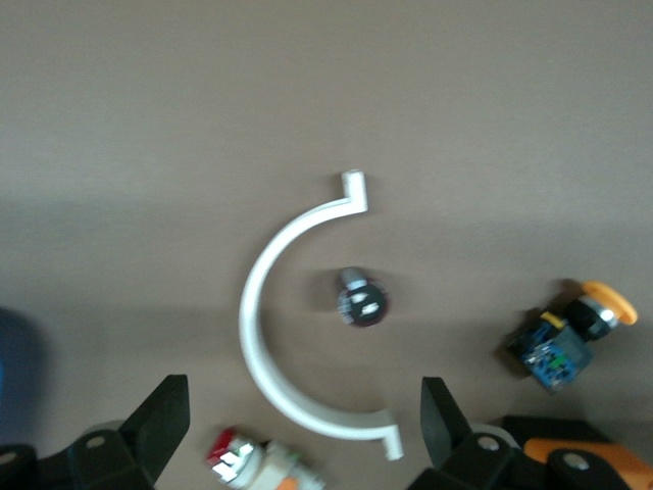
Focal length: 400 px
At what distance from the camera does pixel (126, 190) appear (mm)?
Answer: 262 mm.
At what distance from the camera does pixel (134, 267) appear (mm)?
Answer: 267 mm.
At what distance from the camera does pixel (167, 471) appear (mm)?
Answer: 284 mm.
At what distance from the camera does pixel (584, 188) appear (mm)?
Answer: 282 mm.
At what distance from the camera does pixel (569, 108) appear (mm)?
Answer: 275 mm.
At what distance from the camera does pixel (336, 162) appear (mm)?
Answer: 268 mm.
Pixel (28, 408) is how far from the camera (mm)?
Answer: 271 mm.
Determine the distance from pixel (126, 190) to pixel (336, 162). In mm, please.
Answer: 142 mm.
